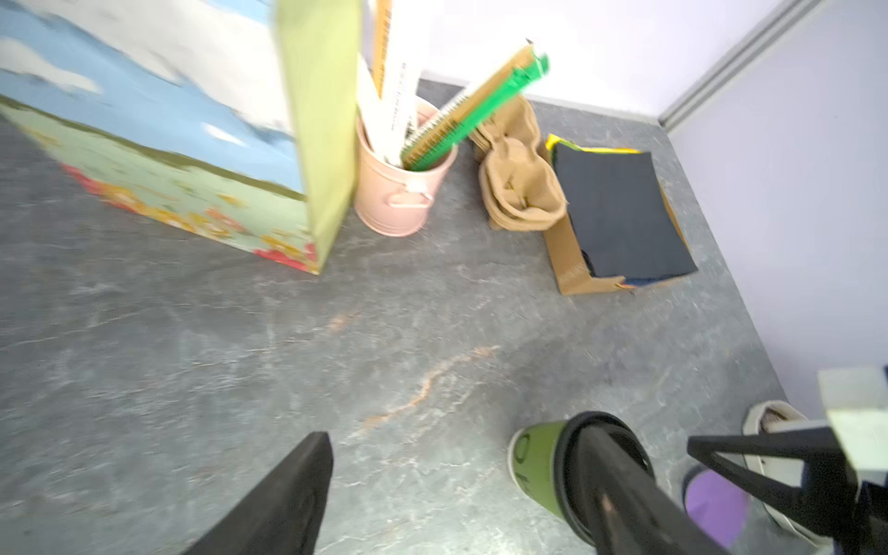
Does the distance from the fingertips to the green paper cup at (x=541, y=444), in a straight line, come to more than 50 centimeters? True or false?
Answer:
False
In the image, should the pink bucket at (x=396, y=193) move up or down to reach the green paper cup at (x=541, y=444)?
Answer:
down
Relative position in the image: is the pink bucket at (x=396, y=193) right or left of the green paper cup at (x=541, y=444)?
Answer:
left
